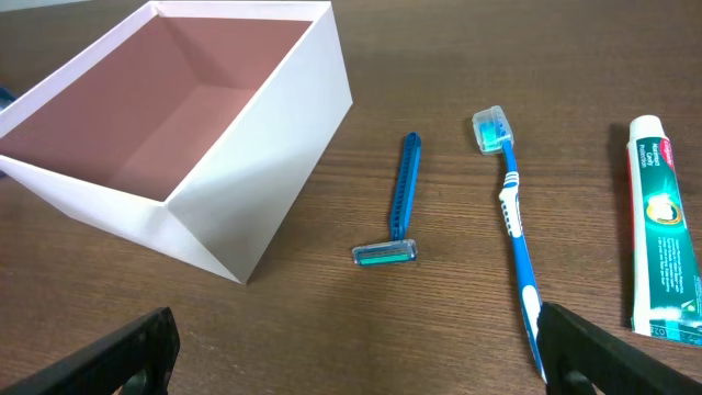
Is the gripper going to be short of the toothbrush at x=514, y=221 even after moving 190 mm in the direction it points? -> No
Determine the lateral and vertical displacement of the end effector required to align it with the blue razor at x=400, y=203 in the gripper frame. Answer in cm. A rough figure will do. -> Aligning the claw with the blue razor at x=400, y=203 in gripper coordinates takes 4 cm to the right and 4 cm down.
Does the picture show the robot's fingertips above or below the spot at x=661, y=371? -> In the picture, the robot's fingertips are above the spot at x=661, y=371.
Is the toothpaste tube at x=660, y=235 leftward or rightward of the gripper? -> Relative to my fingers, the toothpaste tube at x=660, y=235 is on my right.
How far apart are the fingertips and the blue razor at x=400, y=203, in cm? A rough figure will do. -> Measured from the fingertips, the blue razor at x=400, y=203 is 16 cm away.
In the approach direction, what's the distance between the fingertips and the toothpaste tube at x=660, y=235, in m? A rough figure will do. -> In the pointing direction, the distance still to close between the jaws and the toothpaste tube at x=660, y=235 is 0.09 m.
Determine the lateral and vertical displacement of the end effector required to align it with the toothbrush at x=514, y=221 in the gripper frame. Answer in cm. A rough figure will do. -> The in-plane displacement from the gripper axis to the toothbrush at x=514, y=221 amounts to 10 cm to the right and 3 cm down.
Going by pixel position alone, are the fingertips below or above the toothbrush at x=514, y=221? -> The fingertips appear below the toothbrush at x=514, y=221 in the image.
